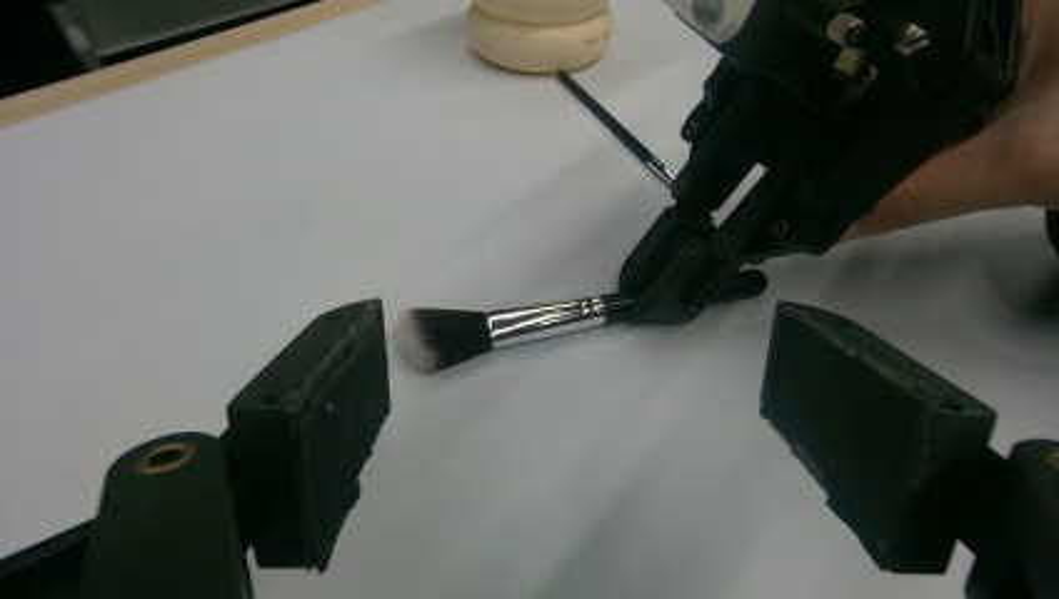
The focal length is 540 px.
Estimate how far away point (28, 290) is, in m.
0.23
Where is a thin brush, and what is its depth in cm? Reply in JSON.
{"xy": [443, 335], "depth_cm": 20.7}
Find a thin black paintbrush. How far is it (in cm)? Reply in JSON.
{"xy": [630, 143], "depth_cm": 30.8}
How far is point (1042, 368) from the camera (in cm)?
21.3
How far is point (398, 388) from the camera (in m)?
0.20
